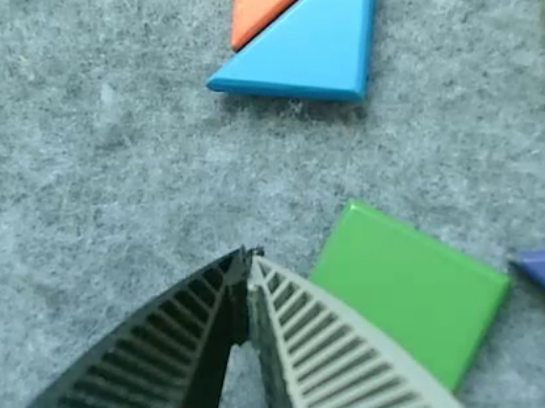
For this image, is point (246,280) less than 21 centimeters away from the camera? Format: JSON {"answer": true}
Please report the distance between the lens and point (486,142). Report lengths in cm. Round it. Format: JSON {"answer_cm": 13}
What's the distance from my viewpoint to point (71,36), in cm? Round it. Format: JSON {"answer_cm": 14}
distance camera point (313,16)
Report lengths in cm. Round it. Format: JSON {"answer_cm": 12}
